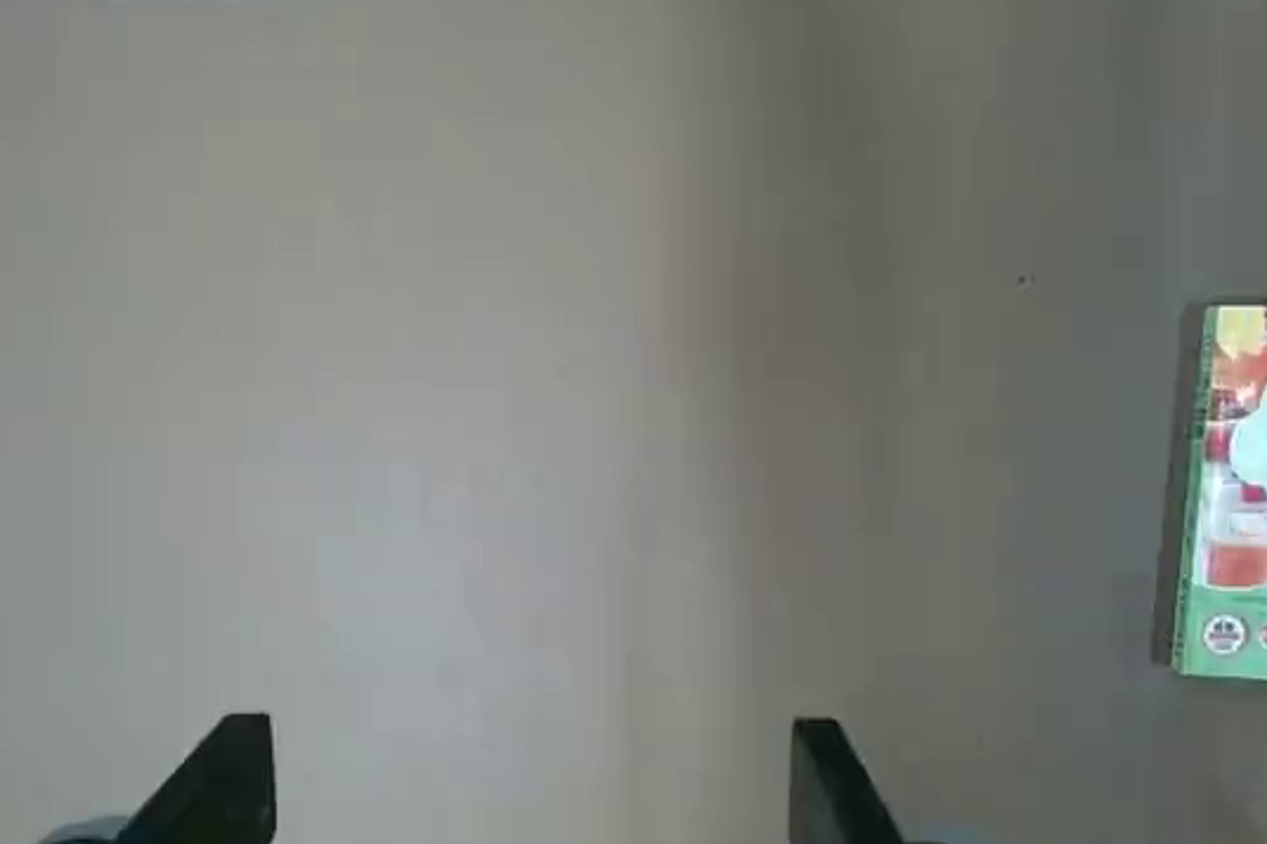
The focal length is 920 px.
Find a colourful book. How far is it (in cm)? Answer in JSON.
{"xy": [1251, 535], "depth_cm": 58.2}
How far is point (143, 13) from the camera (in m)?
0.569
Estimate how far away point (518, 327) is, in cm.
58.6
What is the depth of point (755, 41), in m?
0.566
